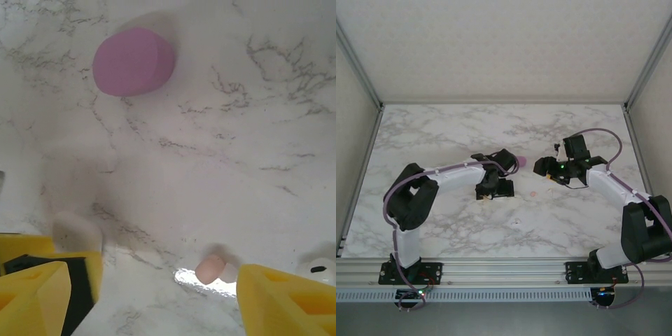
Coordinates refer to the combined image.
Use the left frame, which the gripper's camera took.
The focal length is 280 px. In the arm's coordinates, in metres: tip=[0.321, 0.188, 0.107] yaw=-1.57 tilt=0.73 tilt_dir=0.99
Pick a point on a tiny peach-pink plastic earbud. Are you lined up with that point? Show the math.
Tiny peach-pink plastic earbud: at (211, 267)
Where the gripper would land if lowered vertically: (248, 217)
Gap right in the image: about -0.019 m
Gap up in the image: about -0.033 m
Image right, in the arm's axes = (cos(yaw), sin(yaw)) = (cos(-1.57), sin(-1.57)) = (0.001, -1.000)
Image up, in the arm's axes = (-sin(yaw), cos(yaw)) = (1.000, 0.001)
Move = gap right * image right + gap up * image up = -0.019 * (0.001, -1.000) + (-0.033) * (1.000, 0.001) = (-0.033, 0.019) m
Goal = tip + move = (0.321, 0.188) + (-0.033, 0.019) = (0.288, 0.207) m
Distance to move = sqrt((-0.033)^2 + 0.019^2) = 0.038 m
Lined up (within 0.02 m)? 0.038 >= 0.02, so no
